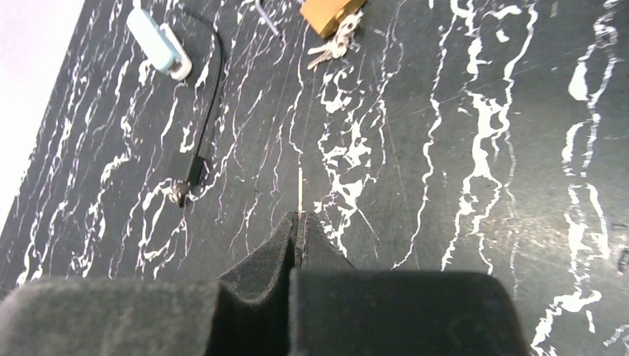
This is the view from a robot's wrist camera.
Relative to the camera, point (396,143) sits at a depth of 0.29 m.
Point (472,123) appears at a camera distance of 0.26 m.
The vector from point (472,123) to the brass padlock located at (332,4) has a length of 0.17 m.
